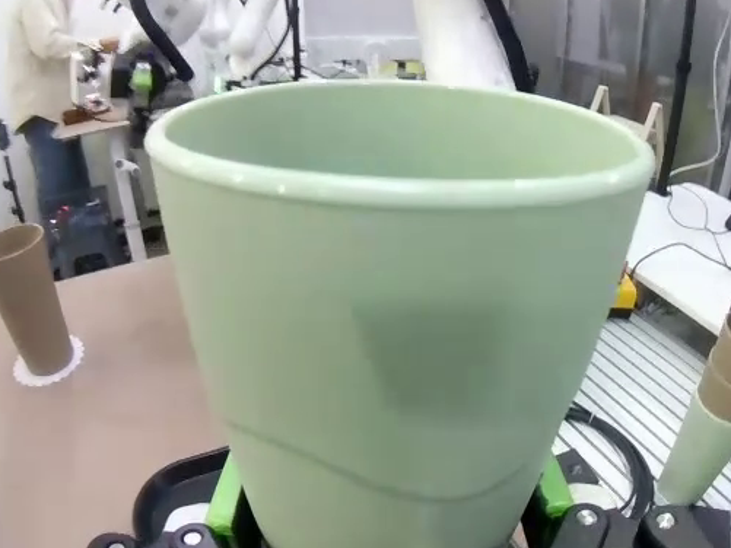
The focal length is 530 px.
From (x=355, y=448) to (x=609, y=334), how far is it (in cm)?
85.4

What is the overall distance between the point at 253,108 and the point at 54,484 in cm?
46.1

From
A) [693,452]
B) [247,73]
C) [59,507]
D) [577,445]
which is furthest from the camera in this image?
[247,73]

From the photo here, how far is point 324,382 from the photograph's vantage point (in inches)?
2.52

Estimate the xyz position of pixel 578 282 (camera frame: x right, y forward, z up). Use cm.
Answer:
(2.6, 6.0, -0.1)

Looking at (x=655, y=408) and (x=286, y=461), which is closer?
(x=286, y=461)

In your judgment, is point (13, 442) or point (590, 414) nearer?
point (13, 442)

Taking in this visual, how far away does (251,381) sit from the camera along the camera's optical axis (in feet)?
0.227

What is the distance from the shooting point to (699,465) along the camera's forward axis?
0.474 metres

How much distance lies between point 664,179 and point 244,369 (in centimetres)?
135.6

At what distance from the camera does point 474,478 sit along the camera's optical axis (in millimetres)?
75

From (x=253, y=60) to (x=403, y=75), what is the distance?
0.643m

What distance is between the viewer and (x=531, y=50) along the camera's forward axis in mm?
3250

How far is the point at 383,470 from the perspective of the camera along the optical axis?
0.072 m

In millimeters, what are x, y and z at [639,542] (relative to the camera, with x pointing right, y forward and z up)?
(53, 84, -53)

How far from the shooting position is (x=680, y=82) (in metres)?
1.032

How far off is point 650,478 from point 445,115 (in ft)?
2.048

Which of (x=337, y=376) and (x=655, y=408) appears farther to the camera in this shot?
(x=655, y=408)

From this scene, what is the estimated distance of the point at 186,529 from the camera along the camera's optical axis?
0.314ft

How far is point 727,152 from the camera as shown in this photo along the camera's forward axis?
2140 mm

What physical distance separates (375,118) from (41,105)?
2132mm

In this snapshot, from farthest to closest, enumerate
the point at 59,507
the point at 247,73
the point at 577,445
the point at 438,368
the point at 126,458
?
the point at 247,73
the point at 577,445
the point at 126,458
the point at 59,507
the point at 438,368

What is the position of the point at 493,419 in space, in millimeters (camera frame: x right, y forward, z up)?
(17, 68, -20)
